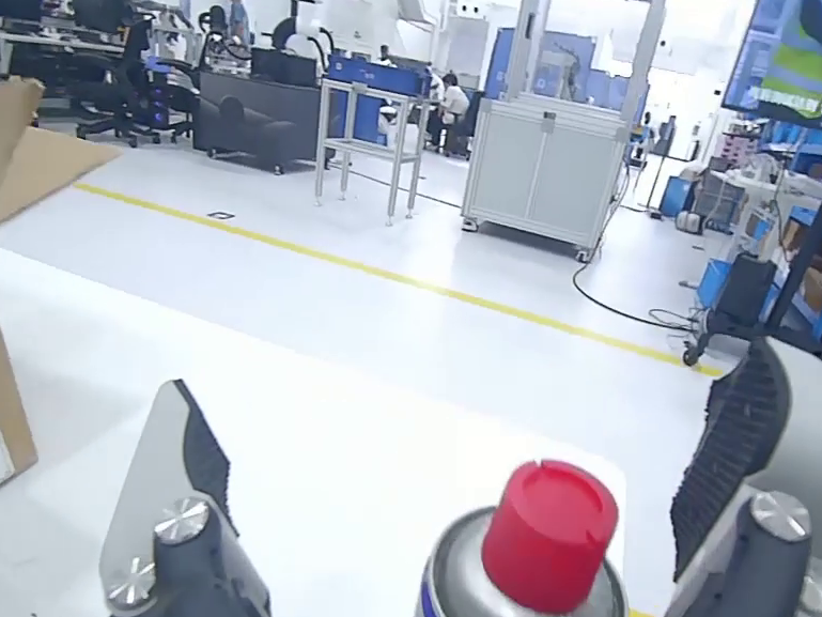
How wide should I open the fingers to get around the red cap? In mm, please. 33 mm
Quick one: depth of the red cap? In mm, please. 136 mm
